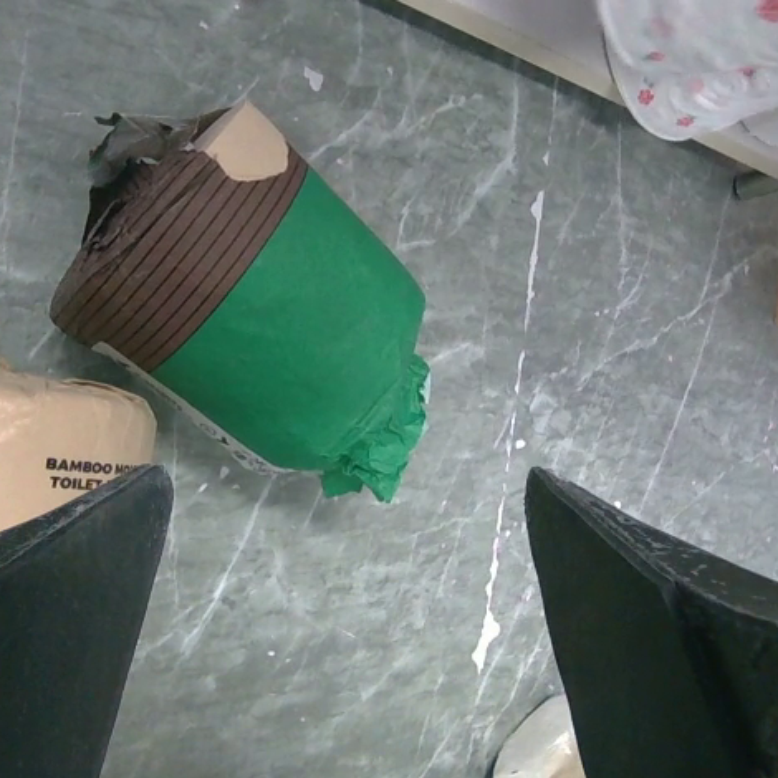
Which thirds line could the green-wrapped roll at pixel 227,277 reach without crossing the centre of the frame: left or right?
A. right
B. left

B

To make more packing room between the gripper and the green-wrapped roll at pixel 227,277, which direction should the green-wrapped roll at pixel 227,277 be pushed, as seen from the camera, left or right?
A. right
B. left

B

